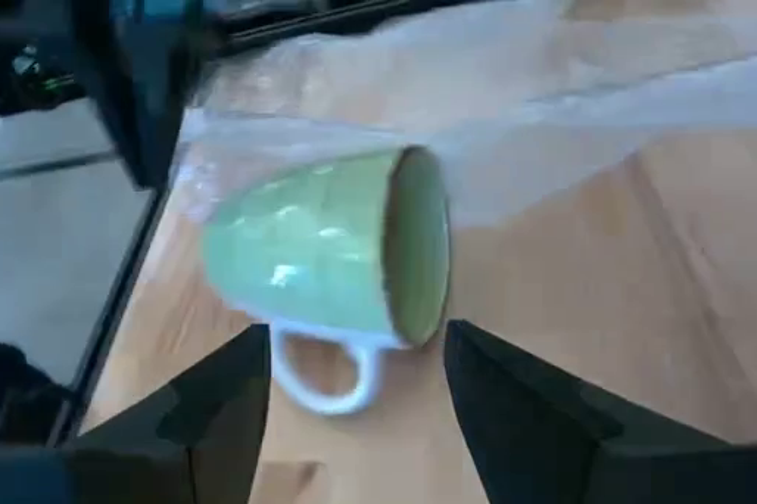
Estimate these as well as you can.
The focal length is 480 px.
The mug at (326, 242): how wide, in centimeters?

11 cm

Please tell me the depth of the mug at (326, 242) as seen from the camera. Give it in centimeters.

19 cm

